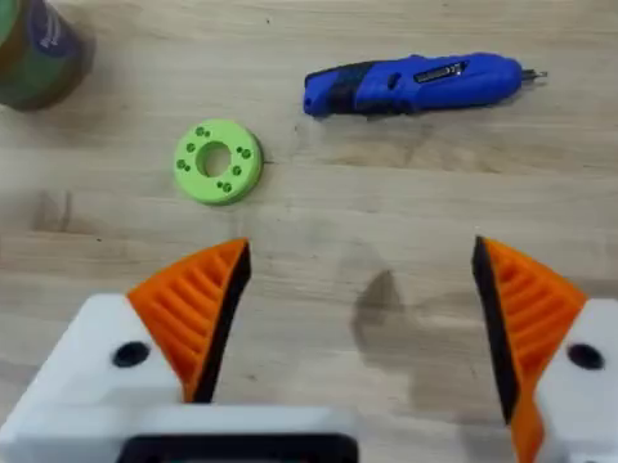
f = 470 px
What does the smooth blue screwdriver measure lengthwise? Report lengths in inches.
Answer: 9.1 inches
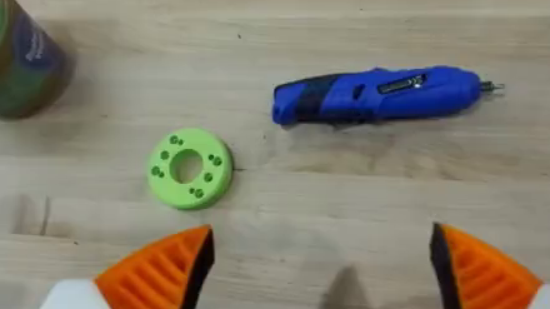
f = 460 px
What does the screwdriver measure lengthwise? Report lengths in inches.
Answer: 8.8 inches
